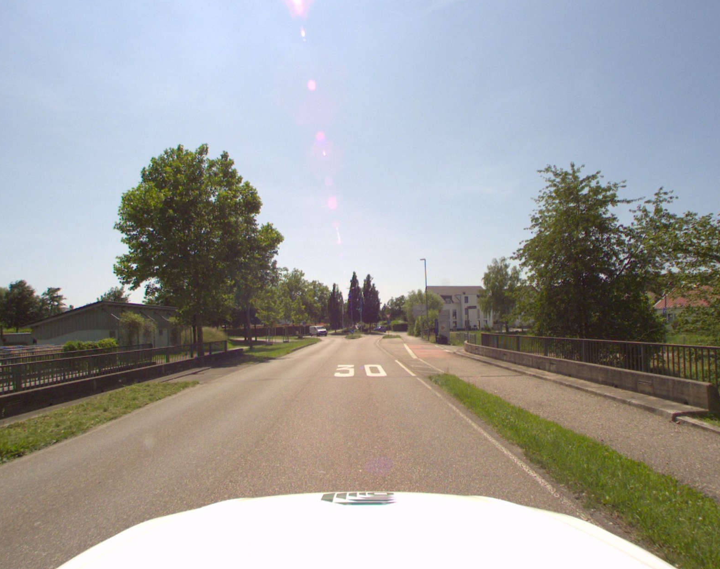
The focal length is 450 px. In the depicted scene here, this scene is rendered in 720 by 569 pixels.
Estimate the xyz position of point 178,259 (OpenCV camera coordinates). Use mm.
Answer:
(-9734, -1284, 23830)

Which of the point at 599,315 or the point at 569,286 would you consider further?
the point at 599,315

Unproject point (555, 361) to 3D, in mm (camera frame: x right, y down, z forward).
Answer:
(5424, 2142, 12340)

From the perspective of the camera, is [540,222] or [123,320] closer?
[540,222]

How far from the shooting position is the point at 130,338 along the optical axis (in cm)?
3207

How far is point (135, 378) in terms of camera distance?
42.5 ft

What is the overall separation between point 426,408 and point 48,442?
19.7 ft

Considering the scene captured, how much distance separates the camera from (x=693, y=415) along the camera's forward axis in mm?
6918

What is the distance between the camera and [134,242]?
28.3m

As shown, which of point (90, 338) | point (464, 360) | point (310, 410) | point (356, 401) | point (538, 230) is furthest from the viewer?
point (90, 338)

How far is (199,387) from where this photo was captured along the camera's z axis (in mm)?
11845

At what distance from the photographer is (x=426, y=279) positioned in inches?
1778

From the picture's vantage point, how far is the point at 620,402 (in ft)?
27.1

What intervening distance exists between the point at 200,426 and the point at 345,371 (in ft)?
26.3

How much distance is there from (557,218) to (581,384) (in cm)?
1175

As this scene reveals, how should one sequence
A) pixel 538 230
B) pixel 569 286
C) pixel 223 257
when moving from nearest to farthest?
pixel 569 286, pixel 538 230, pixel 223 257

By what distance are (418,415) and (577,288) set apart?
14.8 m

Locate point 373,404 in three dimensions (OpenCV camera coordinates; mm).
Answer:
(251, 2271, 8374)

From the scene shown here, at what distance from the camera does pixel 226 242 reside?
28728 millimetres

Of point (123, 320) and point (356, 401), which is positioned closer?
point (356, 401)

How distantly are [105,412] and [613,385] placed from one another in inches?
411

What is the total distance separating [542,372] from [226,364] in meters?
13.3

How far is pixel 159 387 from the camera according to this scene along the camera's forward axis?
1148 cm
